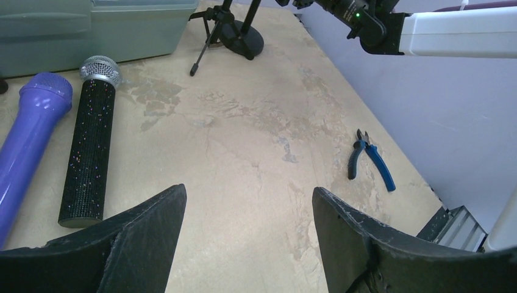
Distance from the jaw tips to the purple microphone at [46, 94] along the approach axis? Use cm. Answer in JSON.
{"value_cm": 16.5}
How far does the black silver-headed microphone at [81, 210] sit to either side of the jaws? Use cm. Answer in JSON. Positive means left.
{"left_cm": 17.7}
Please estimate how far the black silver-headed microphone at [81, 210] lies ahead of the gripper tips along its pointing axis. Use cm. Answer in JSON.
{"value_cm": 4.9}
How big is the sideways gap from the hand to the purple microphone at [46, 94], and which way? Use cm. Answer in JSON. Positive means left.
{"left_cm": 24.1}
